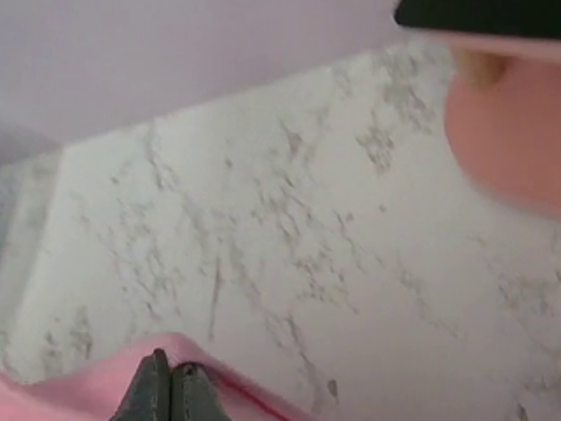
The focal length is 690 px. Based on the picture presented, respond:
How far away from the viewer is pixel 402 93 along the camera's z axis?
2.035ft

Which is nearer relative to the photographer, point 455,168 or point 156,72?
point 455,168

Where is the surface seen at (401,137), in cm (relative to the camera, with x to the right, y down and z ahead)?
(9.8, -6.0, 59.7)

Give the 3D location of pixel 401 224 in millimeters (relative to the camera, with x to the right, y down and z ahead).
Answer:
(92, 12, 554)

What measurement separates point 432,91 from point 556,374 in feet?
0.856

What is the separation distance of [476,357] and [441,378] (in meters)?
0.027

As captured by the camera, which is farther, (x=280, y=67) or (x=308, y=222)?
(x=280, y=67)

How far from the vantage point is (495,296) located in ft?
1.618

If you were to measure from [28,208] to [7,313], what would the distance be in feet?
0.442

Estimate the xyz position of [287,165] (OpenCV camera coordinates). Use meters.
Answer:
(0.005, -0.040, 0.636)

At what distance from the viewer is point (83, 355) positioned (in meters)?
0.626

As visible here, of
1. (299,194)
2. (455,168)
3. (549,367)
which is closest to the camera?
(549,367)

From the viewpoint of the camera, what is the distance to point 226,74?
69.2 centimetres

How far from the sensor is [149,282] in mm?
636

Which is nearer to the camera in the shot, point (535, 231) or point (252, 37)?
point (535, 231)

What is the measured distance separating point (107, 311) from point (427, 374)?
31.1cm

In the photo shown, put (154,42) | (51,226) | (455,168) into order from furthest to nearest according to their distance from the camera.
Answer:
(51,226) → (154,42) → (455,168)

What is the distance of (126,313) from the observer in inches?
24.80

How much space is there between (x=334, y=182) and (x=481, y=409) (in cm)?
22.8

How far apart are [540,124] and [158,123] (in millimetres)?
391

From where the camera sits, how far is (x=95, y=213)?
0.718 metres

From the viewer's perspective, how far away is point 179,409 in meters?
0.108

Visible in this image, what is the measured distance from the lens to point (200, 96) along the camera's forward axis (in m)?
0.721
